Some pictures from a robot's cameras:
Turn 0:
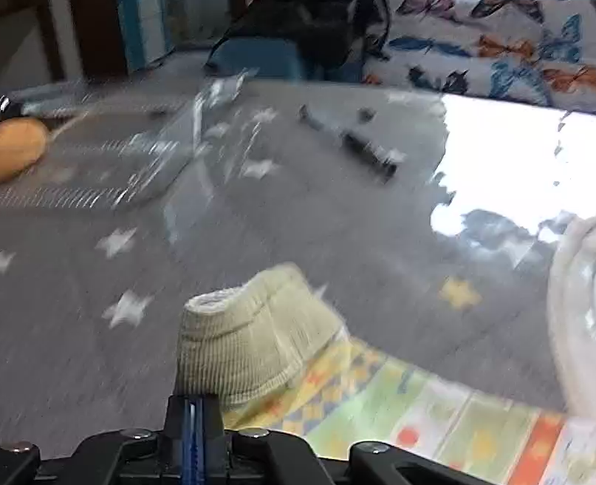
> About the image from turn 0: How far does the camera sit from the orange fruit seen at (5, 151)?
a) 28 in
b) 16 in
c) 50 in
b) 16 in
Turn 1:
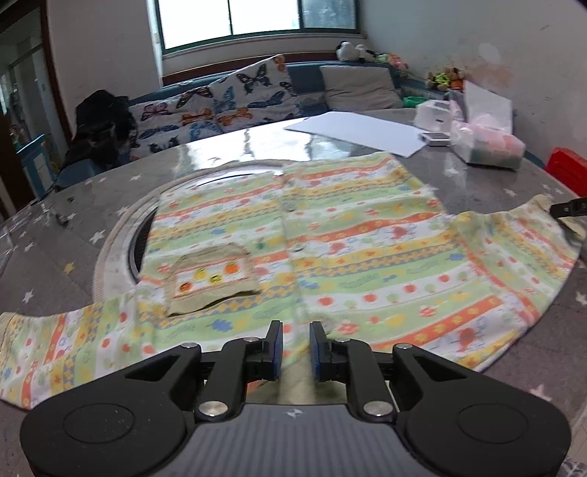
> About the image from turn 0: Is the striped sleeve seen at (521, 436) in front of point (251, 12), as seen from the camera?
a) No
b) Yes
b) Yes
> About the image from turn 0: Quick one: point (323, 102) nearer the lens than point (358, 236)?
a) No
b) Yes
a) No
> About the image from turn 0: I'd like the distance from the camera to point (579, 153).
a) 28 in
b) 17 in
b) 17 in
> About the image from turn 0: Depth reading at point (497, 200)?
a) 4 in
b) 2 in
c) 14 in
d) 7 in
c) 14 in
